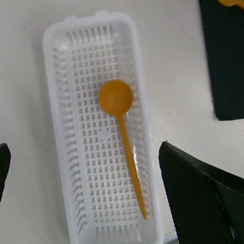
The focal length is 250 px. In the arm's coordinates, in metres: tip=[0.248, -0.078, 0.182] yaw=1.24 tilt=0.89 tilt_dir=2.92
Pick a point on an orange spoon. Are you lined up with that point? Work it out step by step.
Orange spoon: at (122, 135)
Going straight down, the gripper lands at: (102, 131)
Error right in the picture ≈ 0.026 m
Error up in the picture ≈ -0.004 m
Picture right, in the arm's axes = (cos(yaw), sin(yaw)) = (cos(1.24), sin(1.24)) = (0.325, 0.946)
Picture up, in the arm's axes = (-sin(yaw), cos(yaw)) = (-0.946, 0.325)
Move = error right · picture right + error up · picture up = 0.026 · (0.325, 0.946) + (-0.004) · (-0.946, 0.325) = (0.012, 0.023) m
New position = tip + move = (0.248, -0.078) + (0.012, 0.023) = (0.260, -0.055) m
Distance to move = √(0.012² + 0.023²) = 0.026 m
Lined up (within 0.02 m)? 0.026 ≥ 0.02, so no
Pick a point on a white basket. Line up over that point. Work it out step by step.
White basket: at (62, 154)
Going straight down, the gripper lands at: (102, 131)
Error right in the picture ≈ -0.045 m
Error up in the picture ≈ -0.024 m
Picture right, in the arm's axes = (cos(yaw), sin(yaw)) = (cos(1.24), sin(1.24)) = (0.325, 0.946)
Picture up, in the arm's axes = (-sin(yaw), cos(yaw)) = (-0.946, 0.325)
Move = error right · picture right + error up · picture up = -0.045 · (0.325, 0.946) + (-0.024) · (-0.946, 0.325) = (0.008, -0.050) m
New position = tip + move = (0.248, -0.078) + (0.008, -0.050) = (0.256, -0.128) m
Distance to move = √(0.008² + (-0.050)²) = 0.051 m
Lined up before moving (within 0.02 m)? 0.051 ≥ 0.02, so no
